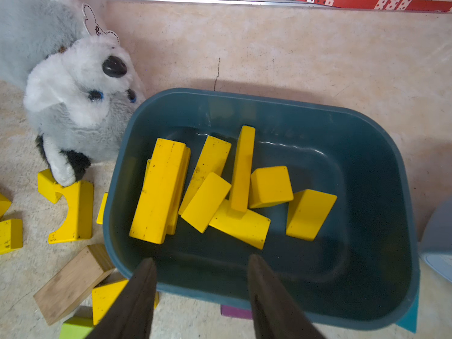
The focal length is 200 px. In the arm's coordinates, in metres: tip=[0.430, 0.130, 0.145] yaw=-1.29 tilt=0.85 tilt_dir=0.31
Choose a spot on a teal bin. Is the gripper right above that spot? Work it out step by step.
Teal bin: pixel (378, 156)
Where the gripper would land: (203, 260)
Offset right in the picture ≈ 0.163 m
Offset up in the picture ≈ 0.085 m
Picture right, in the arm's axes = (cos(yaw), sin(yaw)) = (cos(-1.29), sin(-1.29)) = (0.277, -0.961)
Picture up, in the arm's axes = (-sin(yaw), cos(yaw)) = (0.961, 0.277)
Move = offset right · picture right + offset up · picture up = 0.163 · (0.277, -0.961) + 0.085 · (0.961, 0.277) = (0.127, -0.133) m
New position = tip + move = (0.430, 0.130) + (0.127, -0.133) = (0.557, -0.003) m
Distance to move = √(0.127² + (-0.133)²) = 0.184 m
Lined up (within 0.02 m)? 0.184 ≥ 0.02, so no
